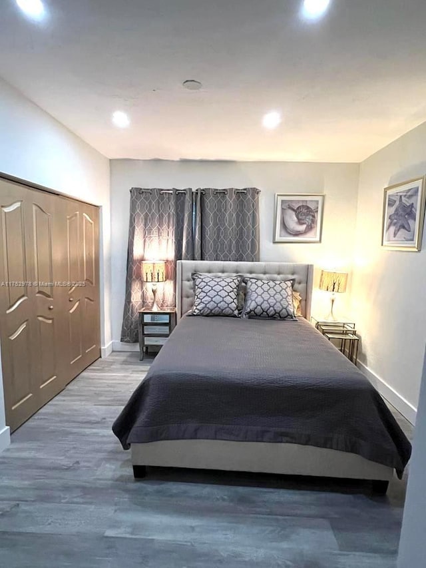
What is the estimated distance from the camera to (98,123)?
2.71 meters

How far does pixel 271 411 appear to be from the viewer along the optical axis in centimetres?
180

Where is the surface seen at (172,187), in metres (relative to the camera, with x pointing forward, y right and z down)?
(3.88, -0.52, -1.22)

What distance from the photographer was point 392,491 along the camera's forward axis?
1.87m

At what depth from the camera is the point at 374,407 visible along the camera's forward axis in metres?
1.76

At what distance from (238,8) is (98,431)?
110 inches

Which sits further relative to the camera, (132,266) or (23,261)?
(132,266)

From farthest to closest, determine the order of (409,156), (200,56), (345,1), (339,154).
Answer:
(339,154) > (409,156) > (200,56) > (345,1)

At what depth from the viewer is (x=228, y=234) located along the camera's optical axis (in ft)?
12.7

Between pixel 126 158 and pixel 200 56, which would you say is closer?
pixel 200 56

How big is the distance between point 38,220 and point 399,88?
285 centimetres

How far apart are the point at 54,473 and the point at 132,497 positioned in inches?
22.3

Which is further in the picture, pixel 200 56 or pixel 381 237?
pixel 381 237

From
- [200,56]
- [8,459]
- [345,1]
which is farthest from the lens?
[8,459]

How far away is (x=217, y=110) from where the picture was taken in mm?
2412

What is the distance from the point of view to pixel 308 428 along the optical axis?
5.84 feet

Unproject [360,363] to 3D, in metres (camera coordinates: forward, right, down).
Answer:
(3.61, 1.74, 0.93)

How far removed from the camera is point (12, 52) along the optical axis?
174cm

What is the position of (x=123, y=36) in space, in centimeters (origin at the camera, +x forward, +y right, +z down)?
(158, -46, -127)

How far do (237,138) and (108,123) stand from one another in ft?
3.94

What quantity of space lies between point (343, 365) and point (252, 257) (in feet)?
6.88

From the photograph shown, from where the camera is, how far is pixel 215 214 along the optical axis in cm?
386

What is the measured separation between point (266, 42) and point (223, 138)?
56.5 inches
